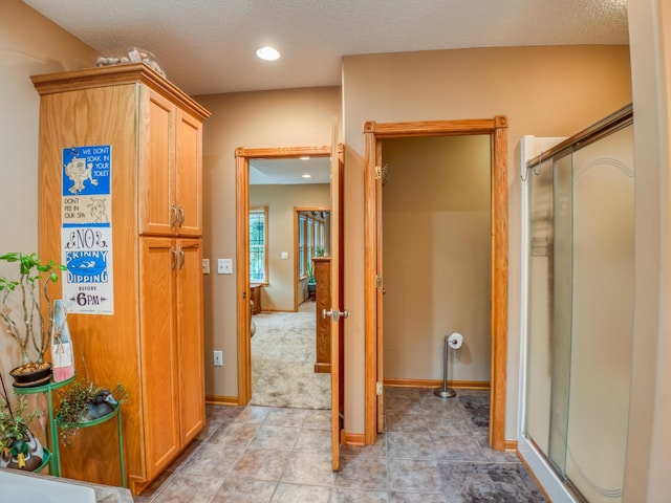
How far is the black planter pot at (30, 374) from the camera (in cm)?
136.1
